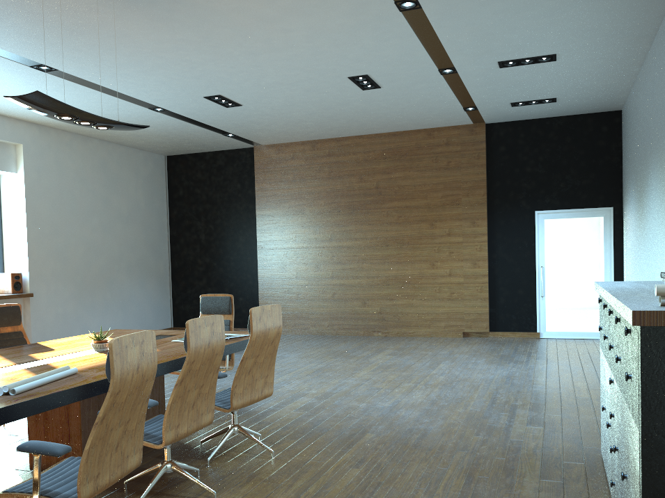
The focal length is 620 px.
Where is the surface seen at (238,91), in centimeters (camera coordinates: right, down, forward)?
(-125, -209, 832)

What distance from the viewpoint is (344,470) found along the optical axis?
13.6 ft

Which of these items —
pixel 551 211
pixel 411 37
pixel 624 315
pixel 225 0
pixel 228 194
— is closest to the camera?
pixel 624 315

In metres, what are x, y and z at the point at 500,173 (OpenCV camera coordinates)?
(2.89, -1.29, 10.72)

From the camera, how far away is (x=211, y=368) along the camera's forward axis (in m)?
3.81

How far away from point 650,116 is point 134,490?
6572 millimetres

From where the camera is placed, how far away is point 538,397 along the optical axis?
20.1 feet

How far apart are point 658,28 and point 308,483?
18.9 ft

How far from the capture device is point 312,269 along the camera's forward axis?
11.8 m

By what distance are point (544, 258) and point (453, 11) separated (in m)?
5.73

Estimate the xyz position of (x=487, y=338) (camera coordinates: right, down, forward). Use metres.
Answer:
(2.69, 1.55, 10.63)

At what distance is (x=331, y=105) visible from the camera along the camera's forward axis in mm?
9222

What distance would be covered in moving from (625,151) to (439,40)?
457 centimetres

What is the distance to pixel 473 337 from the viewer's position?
10776 mm

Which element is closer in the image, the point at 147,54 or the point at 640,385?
the point at 640,385

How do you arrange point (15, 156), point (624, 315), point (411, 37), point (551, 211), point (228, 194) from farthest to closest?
point (228, 194) → point (551, 211) → point (15, 156) → point (411, 37) → point (624, 315)

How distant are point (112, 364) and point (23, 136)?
322 inches

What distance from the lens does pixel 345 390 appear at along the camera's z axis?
6699mm

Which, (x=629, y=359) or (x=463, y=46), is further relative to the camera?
(x=463, y=46)

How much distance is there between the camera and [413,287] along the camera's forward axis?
11.1 m

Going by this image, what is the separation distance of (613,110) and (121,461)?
9649 mm

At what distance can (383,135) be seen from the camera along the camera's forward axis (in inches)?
446

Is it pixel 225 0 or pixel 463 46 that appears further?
pixel 463 46
